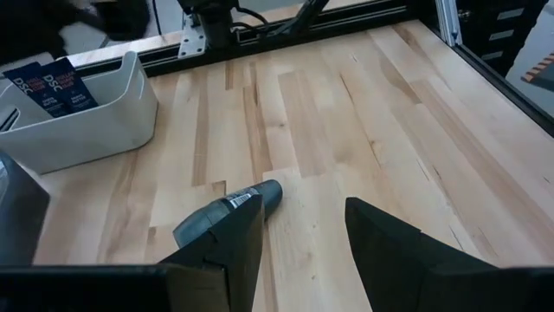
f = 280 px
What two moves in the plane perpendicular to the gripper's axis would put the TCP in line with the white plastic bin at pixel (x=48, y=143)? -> 30.2 centimetres left and 4.6 centimetres down.
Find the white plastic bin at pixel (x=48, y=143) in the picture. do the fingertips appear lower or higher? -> Lower.
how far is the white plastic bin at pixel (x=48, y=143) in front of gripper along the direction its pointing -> 23.7 centimetres.
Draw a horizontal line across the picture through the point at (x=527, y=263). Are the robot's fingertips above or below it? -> Above.
